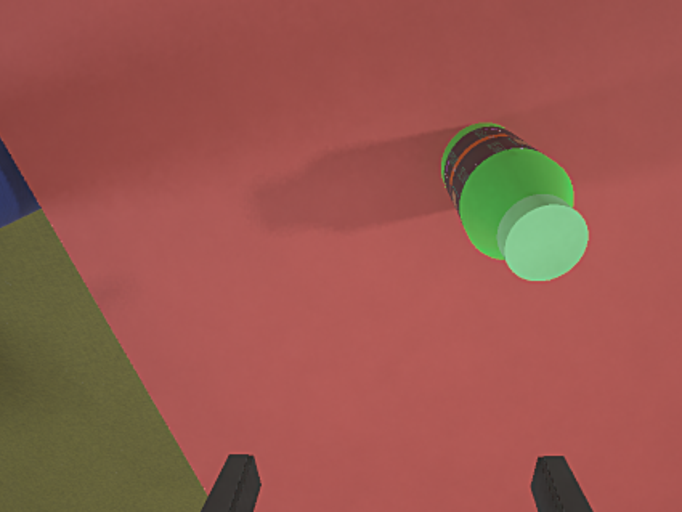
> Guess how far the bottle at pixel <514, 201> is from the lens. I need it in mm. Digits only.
169
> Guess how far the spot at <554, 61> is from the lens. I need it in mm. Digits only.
248
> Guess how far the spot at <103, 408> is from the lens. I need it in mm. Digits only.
1429
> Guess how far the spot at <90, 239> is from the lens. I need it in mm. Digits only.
318
